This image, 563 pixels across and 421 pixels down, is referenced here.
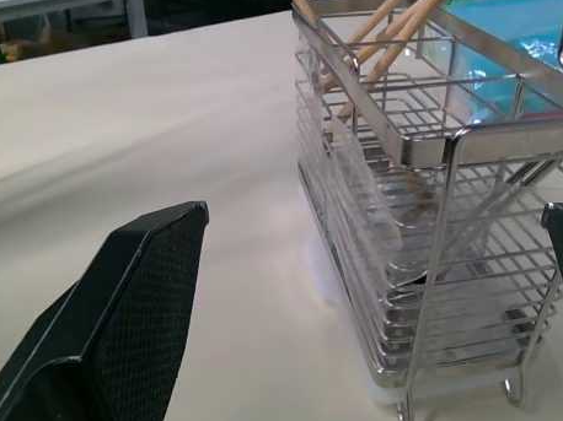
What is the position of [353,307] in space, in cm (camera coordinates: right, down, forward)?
(4.0, 5.3, 26.7)

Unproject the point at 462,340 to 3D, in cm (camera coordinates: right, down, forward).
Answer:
(8.3, 6.0, 22.1)

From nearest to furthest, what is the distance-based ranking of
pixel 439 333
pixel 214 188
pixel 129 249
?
pixel 129 249, pixel 439 333, pixel 214 188

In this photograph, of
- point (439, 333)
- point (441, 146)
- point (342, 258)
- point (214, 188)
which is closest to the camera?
point (441, 146)

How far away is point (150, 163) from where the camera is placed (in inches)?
17.08

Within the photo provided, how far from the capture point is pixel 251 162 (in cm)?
42.6

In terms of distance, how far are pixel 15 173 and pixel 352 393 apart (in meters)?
0.353

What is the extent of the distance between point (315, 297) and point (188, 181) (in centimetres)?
17.0

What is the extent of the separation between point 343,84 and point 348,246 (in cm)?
9.1

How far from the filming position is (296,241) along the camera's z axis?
33.4 centimetres

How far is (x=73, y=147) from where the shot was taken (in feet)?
1.533

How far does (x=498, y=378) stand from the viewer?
233 millimetres

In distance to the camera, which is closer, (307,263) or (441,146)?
(441,146)

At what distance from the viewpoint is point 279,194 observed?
38.3cm

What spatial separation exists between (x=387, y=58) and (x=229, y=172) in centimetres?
18.8

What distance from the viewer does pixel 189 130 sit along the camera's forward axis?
48.6 cm

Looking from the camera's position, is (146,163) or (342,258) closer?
(342,258)

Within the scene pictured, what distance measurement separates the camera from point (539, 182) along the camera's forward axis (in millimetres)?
179

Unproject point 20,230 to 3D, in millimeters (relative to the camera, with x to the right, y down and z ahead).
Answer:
(-189, 14, 359)

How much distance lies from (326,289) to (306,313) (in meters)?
0.023

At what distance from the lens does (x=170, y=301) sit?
8.1cm

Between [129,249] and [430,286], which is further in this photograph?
[430,286]

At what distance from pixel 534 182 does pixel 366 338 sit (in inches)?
4.43
